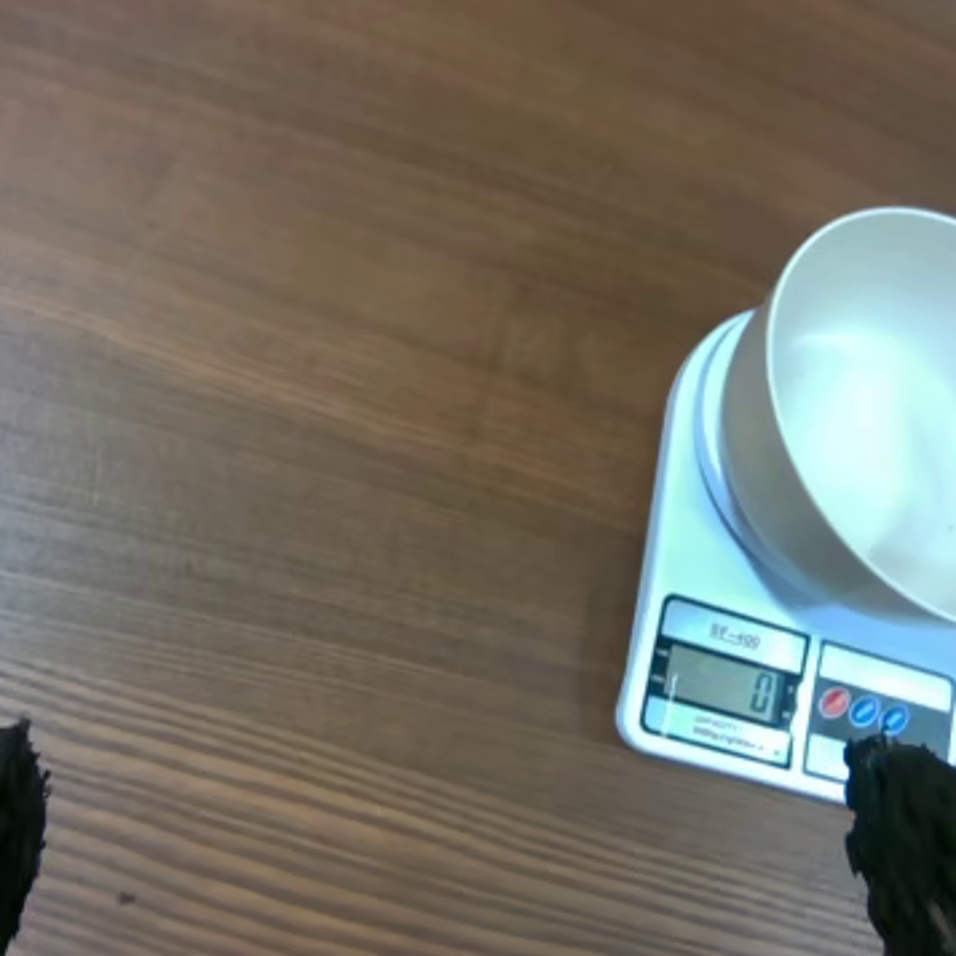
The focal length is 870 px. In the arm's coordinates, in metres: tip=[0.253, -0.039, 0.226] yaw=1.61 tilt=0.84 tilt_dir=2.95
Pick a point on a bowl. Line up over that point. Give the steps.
Bowl: pixel (946, 419)
Going straight down, the gripper lands at: (298, 788)
Gap right in the picture ≈ 0.274 m
Gap up in the picture ≈ 0.158 m
Picture right, in the arm's axes = (cos(yaw), sin(yaw)) = (cos(1.61), sin(1.61)) = (-0.039, 0.999)
Picture up, in the arm's axes = (-sin(yaw), cos(yaw)) = (-0.999, -0.039)
Move = gap right * picture right + gap up * picture up = 0.274 * (-0.039, 0.999) + 0.158 * (-0.999, -0.039) = (-0.169, 0.268) m
Target = tip + move = (0.253, -0.039) + (-0.169, 0.268) = (0.084, 0.229) m
Distance to move = sqrt((-0.169)^2 + 0.268^2) = 0.317 m
Lined up to begin with (within 0.02 m)? 0.317 >= 0.02, so no
